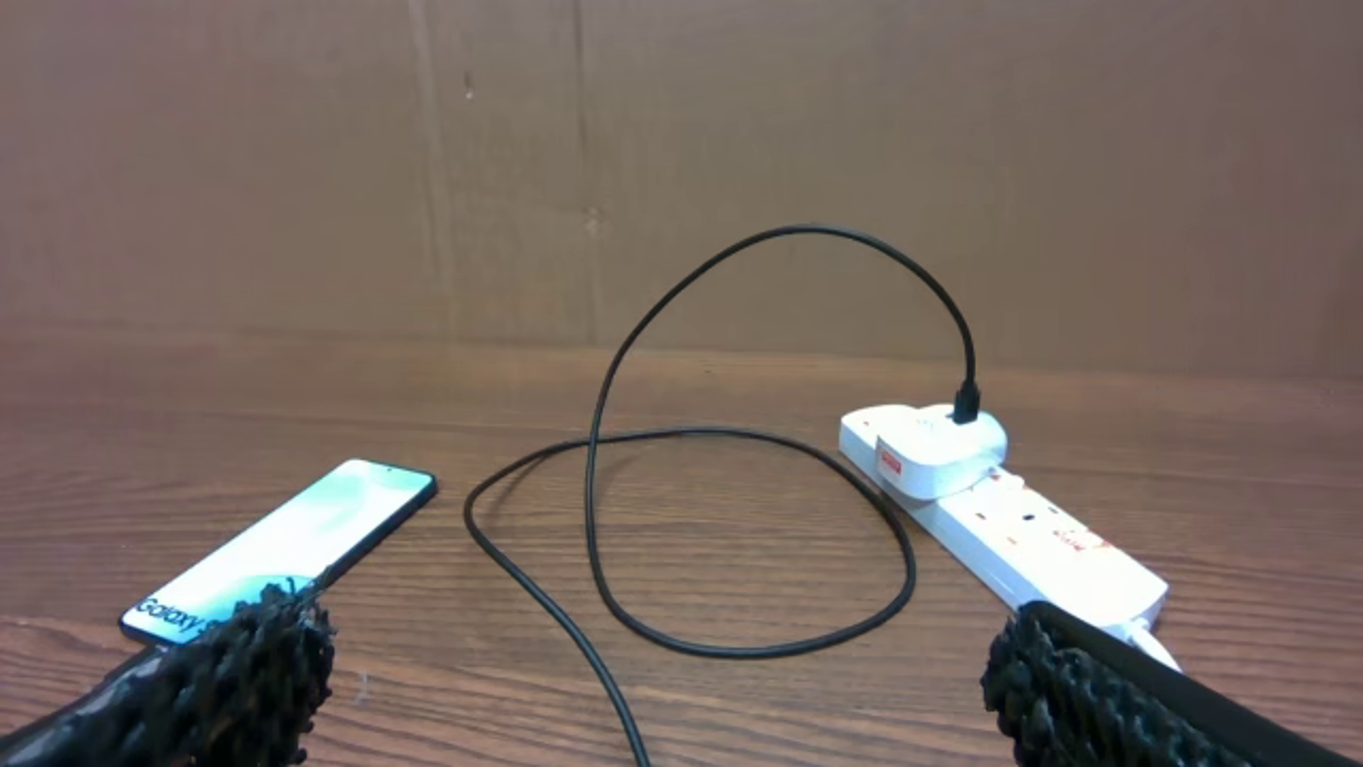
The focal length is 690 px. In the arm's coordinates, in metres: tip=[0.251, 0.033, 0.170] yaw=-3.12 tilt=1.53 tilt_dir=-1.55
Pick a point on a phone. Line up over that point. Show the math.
Phone: at (314, 535)
Going straight down, the gripper lands: below the picture
Offset right in the picture ≈ -0.208 m
Offset up in the picture ≈ 0.237 m
Picture right, in the arm's axes = (cos(yaw), sin(yaw)) = (cos(-3.12), sin(-3.12)) = (-1.000, -0.022)
Picture up, in the arm's axes = (-sin(yaw), cos(yaw)) = (0.022, -1.000)
Move = offset right * picture right + offset up * picture up = -0.208 * (-1.000, -0.022) + 0.237 * (0.022, -1.000) = (0.213, -0.232) m
Target = tip + move = (0.251, 0.033) + (0.213, -0.232) = (0.464, -0.199) m
Length of the move = sqrt(0.213^2 + (-0.232)^2) = 0.315 m
Lined up before moving (within 0.02 m)? 0.315 >= 0.02, so no
